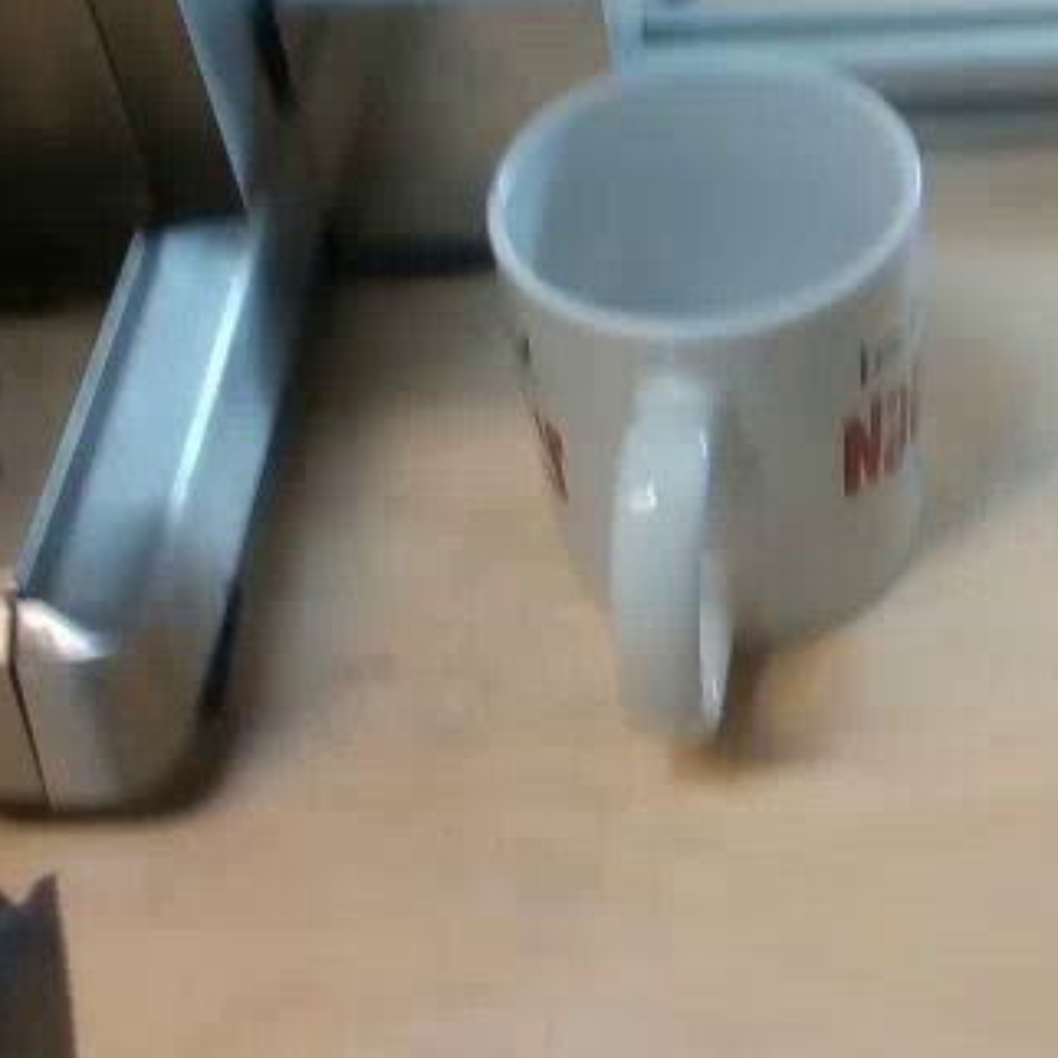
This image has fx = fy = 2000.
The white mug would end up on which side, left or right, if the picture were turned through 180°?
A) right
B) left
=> B
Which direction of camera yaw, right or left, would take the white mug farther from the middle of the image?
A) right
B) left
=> B
